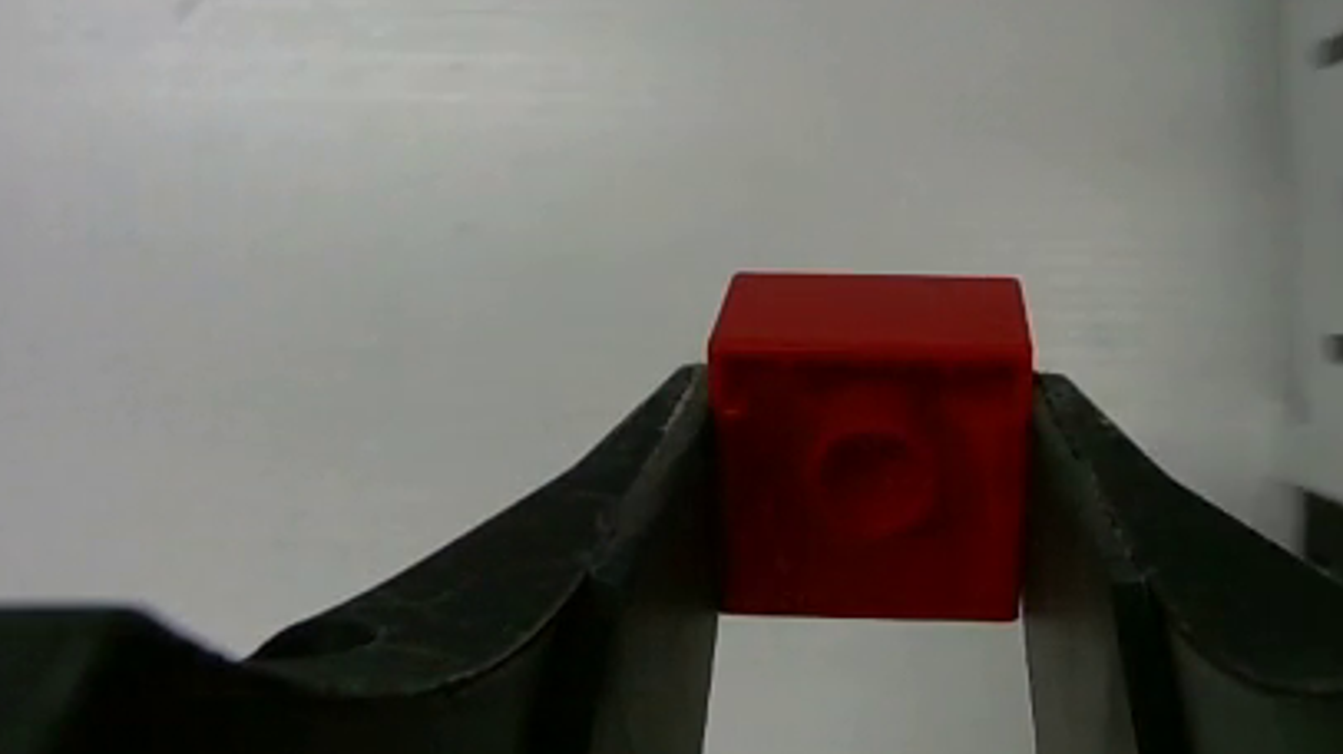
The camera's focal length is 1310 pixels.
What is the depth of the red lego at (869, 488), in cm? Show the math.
Real size ≈ 3.5 cm
Endpoints: (869, 276), (869, 616)
Size in the image = 616 − 276 = 340 px
Depth = focal length × real size / size in the image = 1310 × 3.5 / 340 = 13.5 cm
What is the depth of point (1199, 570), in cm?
8.7
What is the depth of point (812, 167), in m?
0.31
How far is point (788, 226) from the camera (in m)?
0.30
